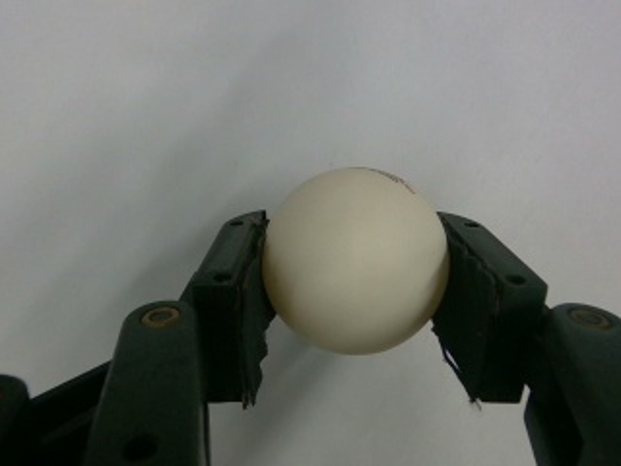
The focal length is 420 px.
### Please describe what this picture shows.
A dark two-fingered gripper holds a smooth, off-white ball with a small printed marking above a plain, pale surface.

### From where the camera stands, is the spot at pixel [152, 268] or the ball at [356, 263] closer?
the ball at [356, 263]

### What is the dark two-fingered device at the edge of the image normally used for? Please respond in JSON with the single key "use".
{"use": "grasping and holding objects"}

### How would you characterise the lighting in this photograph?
Rather dim, with soft shadows

